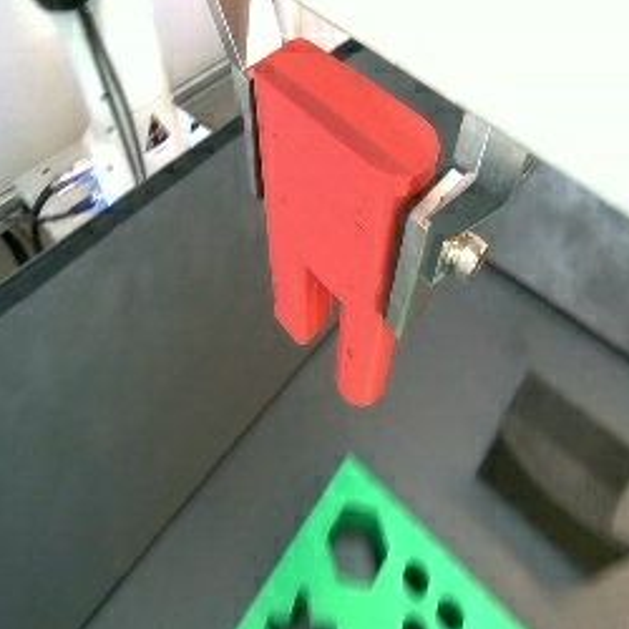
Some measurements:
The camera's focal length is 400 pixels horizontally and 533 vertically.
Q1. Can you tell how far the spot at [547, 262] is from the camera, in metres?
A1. 0.527 metres

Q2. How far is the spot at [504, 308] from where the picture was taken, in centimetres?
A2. 53.1 centimetres

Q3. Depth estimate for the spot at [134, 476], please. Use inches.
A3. 14.8 inches

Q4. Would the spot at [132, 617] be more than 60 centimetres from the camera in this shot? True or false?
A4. false

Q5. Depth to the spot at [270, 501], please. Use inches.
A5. 16.1 inches

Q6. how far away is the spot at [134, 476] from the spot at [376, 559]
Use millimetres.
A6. 241 millimetres

